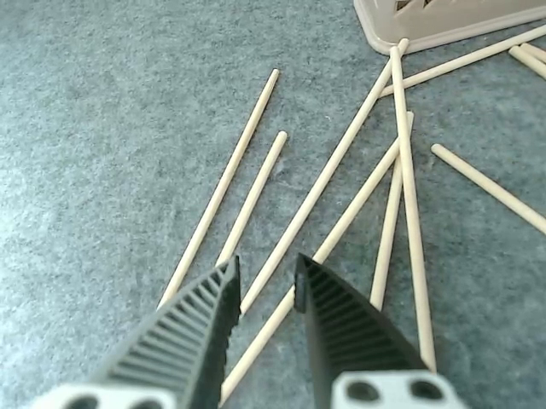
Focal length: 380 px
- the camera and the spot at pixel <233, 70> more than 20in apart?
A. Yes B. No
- B. No
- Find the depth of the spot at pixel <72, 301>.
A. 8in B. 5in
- A. 8in
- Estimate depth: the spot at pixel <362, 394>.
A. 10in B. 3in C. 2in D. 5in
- B. 3in
